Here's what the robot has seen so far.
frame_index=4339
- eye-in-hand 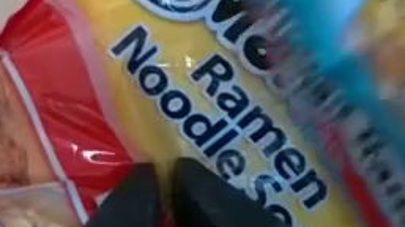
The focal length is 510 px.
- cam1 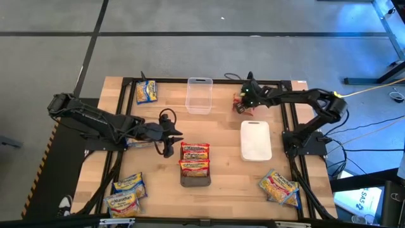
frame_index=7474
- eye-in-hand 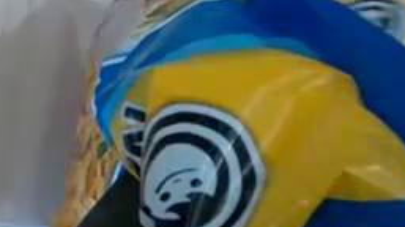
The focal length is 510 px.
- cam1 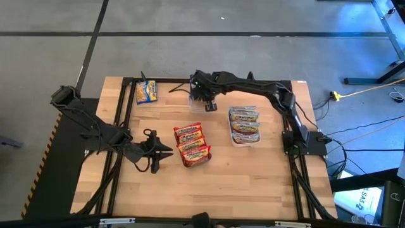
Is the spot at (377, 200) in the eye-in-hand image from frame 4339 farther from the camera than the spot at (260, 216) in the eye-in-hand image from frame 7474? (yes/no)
yes
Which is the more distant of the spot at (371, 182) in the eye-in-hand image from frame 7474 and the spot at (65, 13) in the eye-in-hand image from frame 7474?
the spot at (65, 13) in the eye-in-hand image from frame 7474
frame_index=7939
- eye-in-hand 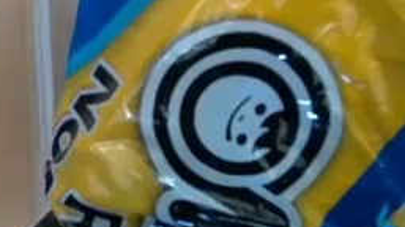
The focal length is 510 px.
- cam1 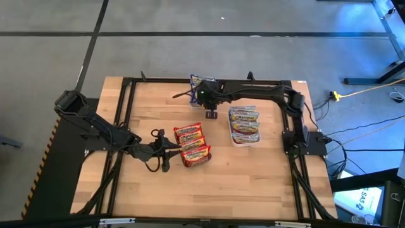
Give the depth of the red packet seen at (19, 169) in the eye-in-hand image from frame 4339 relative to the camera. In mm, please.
around 97 mm
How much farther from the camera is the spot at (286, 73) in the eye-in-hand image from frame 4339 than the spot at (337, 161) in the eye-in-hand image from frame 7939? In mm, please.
35 mm
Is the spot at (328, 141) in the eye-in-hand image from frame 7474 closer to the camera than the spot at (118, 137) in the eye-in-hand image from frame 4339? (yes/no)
yes
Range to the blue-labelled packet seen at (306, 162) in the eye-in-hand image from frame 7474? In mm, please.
around 69 mm
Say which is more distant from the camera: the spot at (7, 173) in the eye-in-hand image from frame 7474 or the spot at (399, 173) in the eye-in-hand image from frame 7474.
the spot at (7, 173) in the eye-in-hand image from frame 7474
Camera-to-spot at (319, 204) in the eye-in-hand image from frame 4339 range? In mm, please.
around 105 mm
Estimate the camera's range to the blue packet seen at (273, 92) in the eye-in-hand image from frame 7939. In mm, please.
around 67 mm
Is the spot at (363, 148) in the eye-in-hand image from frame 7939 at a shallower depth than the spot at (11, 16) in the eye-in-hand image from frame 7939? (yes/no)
yes
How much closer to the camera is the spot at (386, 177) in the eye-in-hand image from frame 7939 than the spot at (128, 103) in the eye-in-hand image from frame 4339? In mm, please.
33 mm
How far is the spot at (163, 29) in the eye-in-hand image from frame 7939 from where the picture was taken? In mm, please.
around 68 mm
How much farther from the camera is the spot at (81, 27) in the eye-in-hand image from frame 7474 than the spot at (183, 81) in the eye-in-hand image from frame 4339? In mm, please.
101 mm
